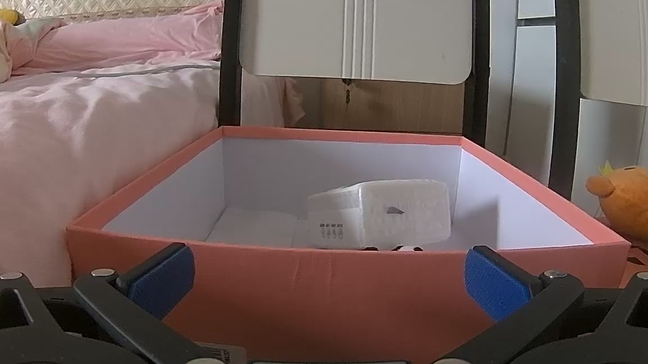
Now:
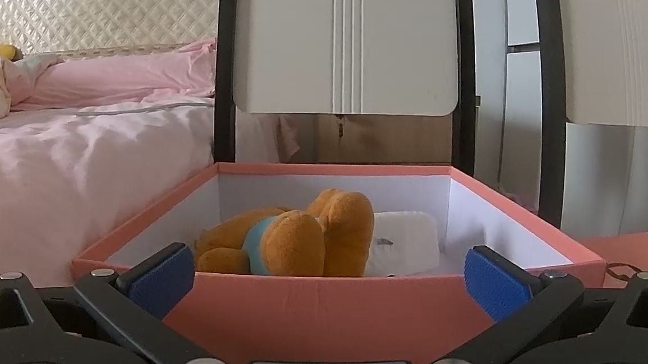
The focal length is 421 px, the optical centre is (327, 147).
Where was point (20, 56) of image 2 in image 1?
[22, 20]
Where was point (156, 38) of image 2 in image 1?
[162, 0]
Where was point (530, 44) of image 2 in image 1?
[542, 18]
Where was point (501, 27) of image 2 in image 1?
out of view
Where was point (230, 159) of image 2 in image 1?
[236, 122]
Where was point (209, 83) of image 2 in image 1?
[215, 45]
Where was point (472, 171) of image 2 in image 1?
[483, 141]
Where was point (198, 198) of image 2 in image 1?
[201, 162]
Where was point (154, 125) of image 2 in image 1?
[157, 87]
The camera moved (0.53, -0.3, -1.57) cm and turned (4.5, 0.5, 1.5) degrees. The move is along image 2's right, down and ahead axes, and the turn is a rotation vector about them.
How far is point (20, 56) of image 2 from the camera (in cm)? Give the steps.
Same point in image 1: (22, 20)
Lens distortion: too large to triangulate
Depth: about 119.2 cm
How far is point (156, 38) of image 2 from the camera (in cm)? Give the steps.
Same point in image 1: (162, 0)
Lens distortion: too large to triangulate
Depth: about 122.2 cm
